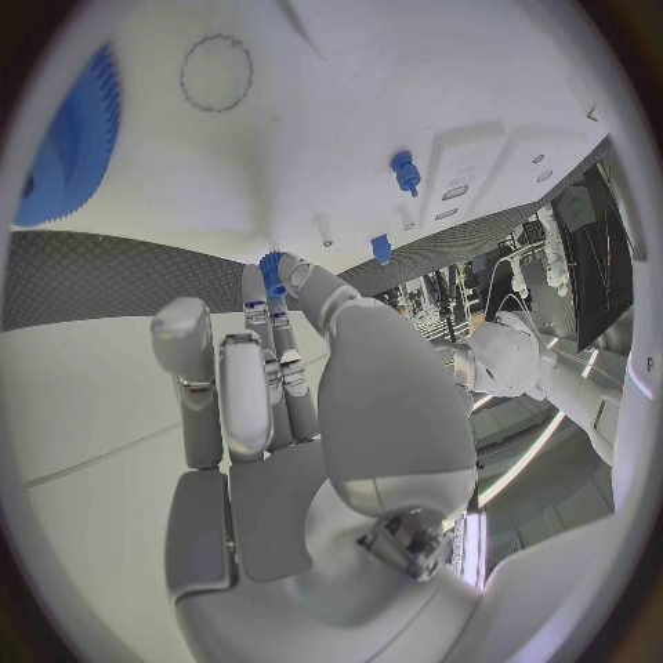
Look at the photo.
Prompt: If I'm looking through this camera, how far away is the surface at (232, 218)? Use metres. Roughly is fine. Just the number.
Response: 0.10

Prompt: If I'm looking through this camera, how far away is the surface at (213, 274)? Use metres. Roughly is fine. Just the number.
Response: 0.17

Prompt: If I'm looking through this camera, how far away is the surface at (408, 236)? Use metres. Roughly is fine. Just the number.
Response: 0.22

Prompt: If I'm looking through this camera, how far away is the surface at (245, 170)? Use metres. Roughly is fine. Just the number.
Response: 0.07

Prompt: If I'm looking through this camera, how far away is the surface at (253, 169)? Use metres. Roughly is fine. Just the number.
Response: 0.08

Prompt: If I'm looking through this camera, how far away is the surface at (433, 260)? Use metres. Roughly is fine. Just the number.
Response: 0.40

